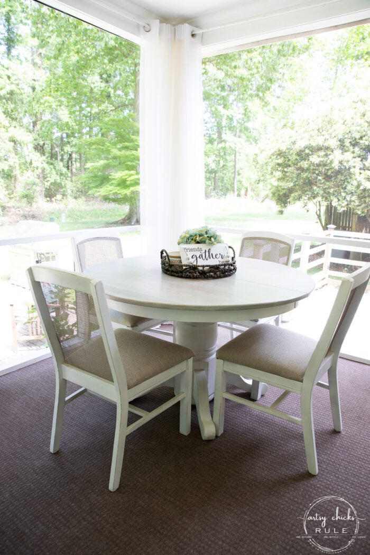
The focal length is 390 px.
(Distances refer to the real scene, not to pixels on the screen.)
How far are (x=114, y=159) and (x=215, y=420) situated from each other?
7.73 feet

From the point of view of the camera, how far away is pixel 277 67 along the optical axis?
329cm

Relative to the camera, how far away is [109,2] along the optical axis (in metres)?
2.88

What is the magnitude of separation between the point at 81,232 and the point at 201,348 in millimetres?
1543

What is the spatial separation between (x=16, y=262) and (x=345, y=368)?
2.51 metres

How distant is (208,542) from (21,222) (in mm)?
2278

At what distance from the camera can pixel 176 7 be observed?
10.1ft

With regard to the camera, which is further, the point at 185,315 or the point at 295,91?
the point at 295,91

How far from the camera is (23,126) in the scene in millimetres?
2670

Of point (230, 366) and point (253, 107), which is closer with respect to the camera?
point (230, 366)

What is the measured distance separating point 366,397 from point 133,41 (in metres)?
3.25

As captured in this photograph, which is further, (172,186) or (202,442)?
(172,186)

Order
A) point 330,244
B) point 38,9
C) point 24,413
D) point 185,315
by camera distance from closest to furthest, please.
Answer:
point 185,315 < point 24,413 < point 38,9 < point 330,244

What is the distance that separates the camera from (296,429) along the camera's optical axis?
2090 millimetres

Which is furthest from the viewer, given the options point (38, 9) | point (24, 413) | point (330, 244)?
point (330, 244)

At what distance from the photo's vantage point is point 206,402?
2.08 metres

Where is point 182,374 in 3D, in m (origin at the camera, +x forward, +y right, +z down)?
(1.91, -0.01, 0.48)

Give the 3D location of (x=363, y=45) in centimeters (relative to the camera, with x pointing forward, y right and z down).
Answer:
(285, 132, -172)

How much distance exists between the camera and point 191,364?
75.4 inches

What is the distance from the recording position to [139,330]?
7.86 ft

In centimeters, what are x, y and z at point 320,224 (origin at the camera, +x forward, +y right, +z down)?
(323, 113, -44)

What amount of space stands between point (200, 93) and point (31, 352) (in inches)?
102

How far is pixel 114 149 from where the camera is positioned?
334cm
